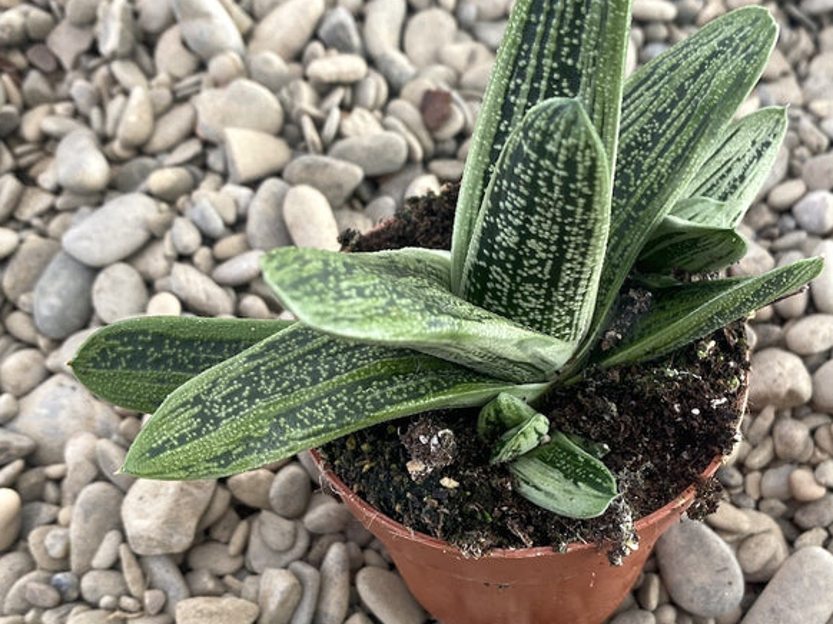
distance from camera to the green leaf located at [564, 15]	29 cm
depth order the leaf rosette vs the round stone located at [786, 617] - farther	the round stone
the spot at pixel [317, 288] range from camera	26 cm
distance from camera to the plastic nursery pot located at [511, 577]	34 cm
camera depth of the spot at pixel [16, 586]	39 cm
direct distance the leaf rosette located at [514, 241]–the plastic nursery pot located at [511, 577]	8 cm
